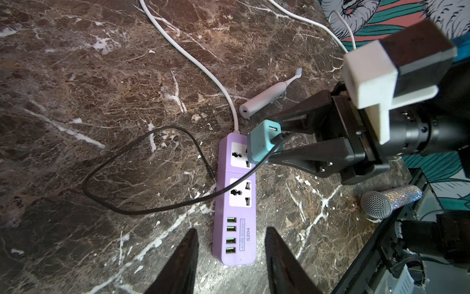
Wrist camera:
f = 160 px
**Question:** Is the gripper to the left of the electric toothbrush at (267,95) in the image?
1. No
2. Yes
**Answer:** 2.

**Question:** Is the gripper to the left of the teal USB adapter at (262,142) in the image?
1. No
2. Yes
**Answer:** 2.

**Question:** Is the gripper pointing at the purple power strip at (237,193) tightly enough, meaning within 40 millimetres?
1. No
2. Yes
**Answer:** 1.

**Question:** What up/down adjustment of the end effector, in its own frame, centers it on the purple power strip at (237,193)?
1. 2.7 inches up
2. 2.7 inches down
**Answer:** 2.

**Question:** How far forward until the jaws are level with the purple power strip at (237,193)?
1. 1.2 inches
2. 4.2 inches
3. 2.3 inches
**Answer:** 2.

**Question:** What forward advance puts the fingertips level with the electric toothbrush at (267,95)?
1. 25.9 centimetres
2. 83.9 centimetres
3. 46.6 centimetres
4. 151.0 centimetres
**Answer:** 1.

